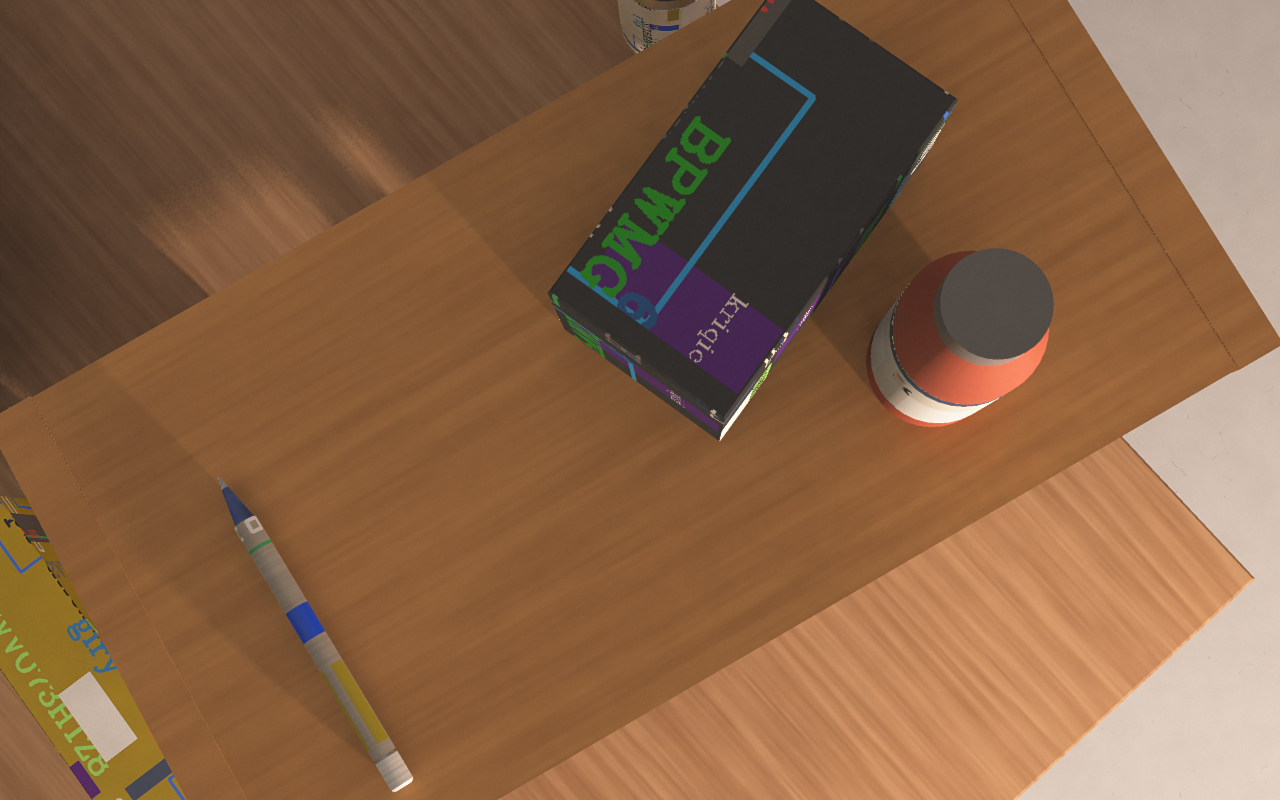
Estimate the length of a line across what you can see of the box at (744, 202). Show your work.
Actual size ≈ 6.7 cm
Edge pixels: (660, 141), (841, 272)
Size in the image = √((841 - 660)² + (272 - 141)²) = 223 px
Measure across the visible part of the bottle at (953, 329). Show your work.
Actual size ≈ 4.1 cm
Edge pixels: (908, 284), (1012, 388)
Size in the image = √((1012 - 908)² + (388 - 284)²) = 147 px
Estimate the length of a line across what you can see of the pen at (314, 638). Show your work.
Actual size ≈ 12.0 cm
Edge pixels: (218, 477), (403, 786)
Size in the image = √((403 - 218)² + (786 - 477)²) = 360 px
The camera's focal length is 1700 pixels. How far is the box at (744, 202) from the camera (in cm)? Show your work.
Distance from the camera = focal length · actual size / size in the image = 1700 · 6.7 / 223 = 51.1 cm
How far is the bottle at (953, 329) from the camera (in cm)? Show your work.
Distance from the camera = focal length · actual size / size in the image = 1700 · 4.1 / 147 = 47.4 cm
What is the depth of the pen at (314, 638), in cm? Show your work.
Distance from the camera = focal length · actual size / size in the image = 1700 · 12.0 / 360 = 56.7 cm
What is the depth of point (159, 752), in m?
0.85
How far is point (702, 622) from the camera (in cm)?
56.5
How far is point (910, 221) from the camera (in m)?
0.58
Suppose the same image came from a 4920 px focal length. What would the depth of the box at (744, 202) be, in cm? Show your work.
Distance from the camera = focal length · actual size / size in the image = 4920 · 6.7 / 223 = 147.8 cm
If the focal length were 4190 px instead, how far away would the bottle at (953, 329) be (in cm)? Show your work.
Distance from the camera = focal length · actual size / size in the image = 4190 · 4.1 / 147 = 116.9 cm
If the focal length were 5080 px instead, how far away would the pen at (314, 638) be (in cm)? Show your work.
Distance from the camera = focal length · actual size / size in the image = 5080 · 12.0 / 360 = 169.3 cm
